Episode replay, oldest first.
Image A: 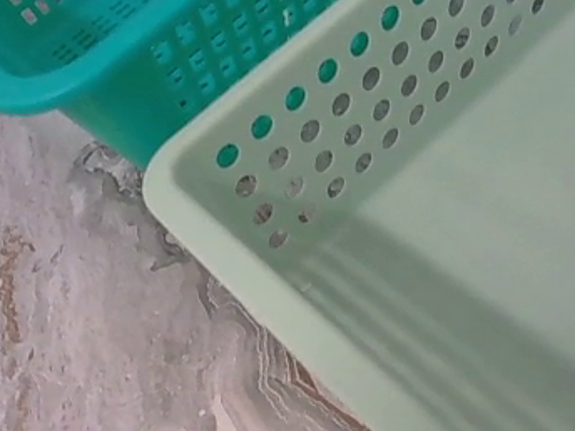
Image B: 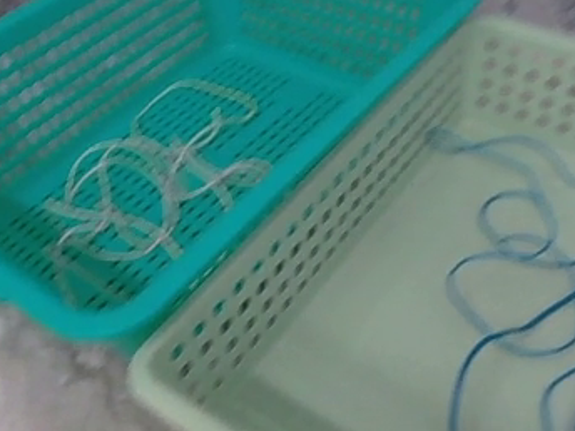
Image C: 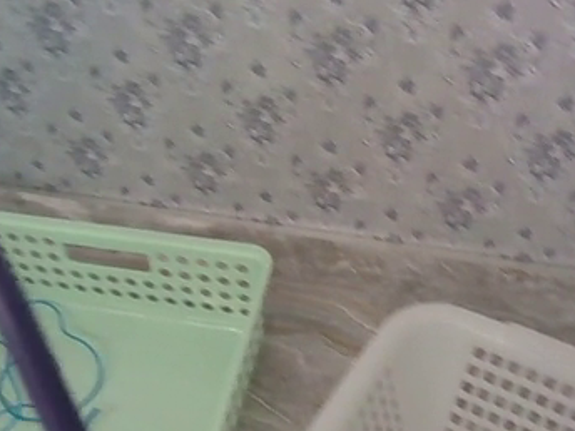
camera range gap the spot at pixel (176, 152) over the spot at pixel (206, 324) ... 99 millimetres.
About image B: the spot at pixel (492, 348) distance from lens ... 355 millimetres.
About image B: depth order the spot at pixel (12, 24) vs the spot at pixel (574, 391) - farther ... The spot at pixel (12, 24).
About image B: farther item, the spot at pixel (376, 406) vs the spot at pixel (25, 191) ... The spot at pixel (25, 191).
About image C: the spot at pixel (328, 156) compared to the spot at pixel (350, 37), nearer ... The spot at pixel (350, 37).
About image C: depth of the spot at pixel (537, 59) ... 459 millimetres.
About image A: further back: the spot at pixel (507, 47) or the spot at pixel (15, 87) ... The spot at pixel (507, 47).
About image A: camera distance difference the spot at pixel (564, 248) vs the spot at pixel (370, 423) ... 96 millimetres.
